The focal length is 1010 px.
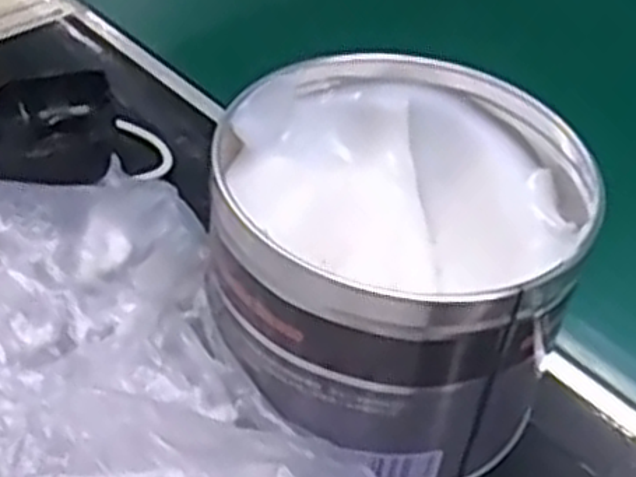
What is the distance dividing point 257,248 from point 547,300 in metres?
0.094

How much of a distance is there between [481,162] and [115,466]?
0.598 ft

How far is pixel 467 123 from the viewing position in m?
0.379

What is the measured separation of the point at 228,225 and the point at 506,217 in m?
0.104

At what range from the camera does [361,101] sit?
38.2 cm

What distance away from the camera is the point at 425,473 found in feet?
1.133

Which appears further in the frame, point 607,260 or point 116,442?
point 607,260

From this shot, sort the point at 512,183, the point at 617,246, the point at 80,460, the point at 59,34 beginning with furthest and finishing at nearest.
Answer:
the point at 617,246 > the point at 59,34 > the point at 512,183 > the point at 80,460

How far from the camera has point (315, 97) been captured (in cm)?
37.5

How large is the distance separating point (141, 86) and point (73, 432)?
0.996 feet

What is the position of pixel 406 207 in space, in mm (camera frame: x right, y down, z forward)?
(33, -11, 377)

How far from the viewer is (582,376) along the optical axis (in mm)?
385

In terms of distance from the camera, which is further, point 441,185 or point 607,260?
point 607,260

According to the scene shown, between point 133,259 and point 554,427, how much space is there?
6.74 inches

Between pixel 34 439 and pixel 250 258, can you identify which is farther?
pixel 250 258

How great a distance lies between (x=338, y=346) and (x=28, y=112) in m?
0.232

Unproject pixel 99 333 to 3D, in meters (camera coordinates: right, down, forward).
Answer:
(-0.073, 0.032, 0.337)

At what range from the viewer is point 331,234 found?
35.8 centimetres

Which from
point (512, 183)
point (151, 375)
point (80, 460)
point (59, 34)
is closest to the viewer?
point (80, 460)

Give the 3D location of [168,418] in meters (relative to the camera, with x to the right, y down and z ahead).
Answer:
(-0.042, 0.051, 0.284)

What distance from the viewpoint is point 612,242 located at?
79.3 cm

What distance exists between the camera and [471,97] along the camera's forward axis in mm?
377

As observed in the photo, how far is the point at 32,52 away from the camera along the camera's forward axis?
0.541 meters
